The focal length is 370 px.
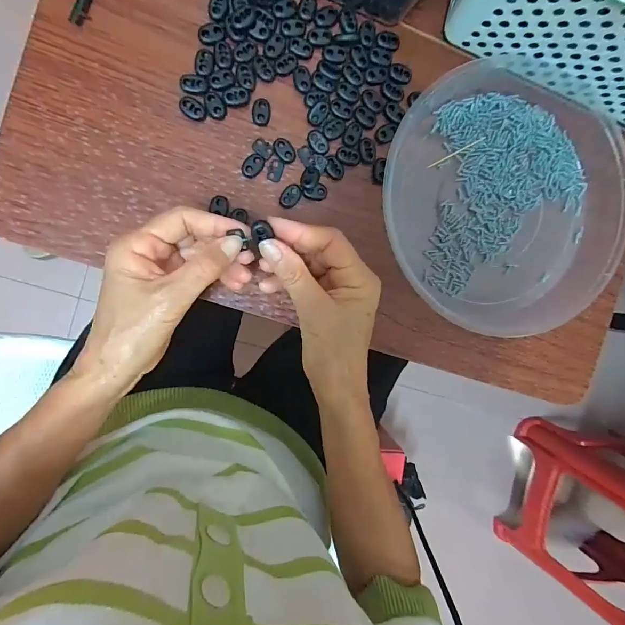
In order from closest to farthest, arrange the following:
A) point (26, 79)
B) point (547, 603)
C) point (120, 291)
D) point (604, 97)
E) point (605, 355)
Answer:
point (120, 291)
point (26, 79)
point (604, 97)
point (605, 355)
point (547, 603)

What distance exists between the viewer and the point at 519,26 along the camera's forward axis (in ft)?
0.936

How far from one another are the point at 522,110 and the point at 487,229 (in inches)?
4.59

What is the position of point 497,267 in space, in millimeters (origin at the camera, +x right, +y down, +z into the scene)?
(180, -44, 357)

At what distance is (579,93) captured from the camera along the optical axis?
33.3 centimetres

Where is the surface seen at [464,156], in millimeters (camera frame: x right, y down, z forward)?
(140, -144, 339)

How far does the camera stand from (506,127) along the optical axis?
1.130ft

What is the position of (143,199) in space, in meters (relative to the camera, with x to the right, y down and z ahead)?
(-0.140, -0.094, 0.302)

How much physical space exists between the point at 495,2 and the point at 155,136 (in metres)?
0.281

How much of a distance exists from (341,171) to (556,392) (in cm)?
32.1

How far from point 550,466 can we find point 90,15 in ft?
3.709

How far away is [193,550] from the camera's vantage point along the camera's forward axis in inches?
8.72

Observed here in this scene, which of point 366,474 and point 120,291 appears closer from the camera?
point 120,291

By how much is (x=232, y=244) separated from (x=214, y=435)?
0.179 meters

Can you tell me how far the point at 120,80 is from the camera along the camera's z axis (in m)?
0.290

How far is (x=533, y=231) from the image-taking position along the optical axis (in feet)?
1.184

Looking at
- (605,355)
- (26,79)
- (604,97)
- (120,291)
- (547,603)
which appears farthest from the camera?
(547,603)

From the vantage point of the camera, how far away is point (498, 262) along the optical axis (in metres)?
0.356

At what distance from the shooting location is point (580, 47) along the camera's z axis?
28.8 centimetres

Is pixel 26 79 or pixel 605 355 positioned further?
pixel 605 355

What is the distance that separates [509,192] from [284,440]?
0.332 m

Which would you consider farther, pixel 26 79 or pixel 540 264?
pixel 540 264

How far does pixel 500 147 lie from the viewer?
34.5 cm
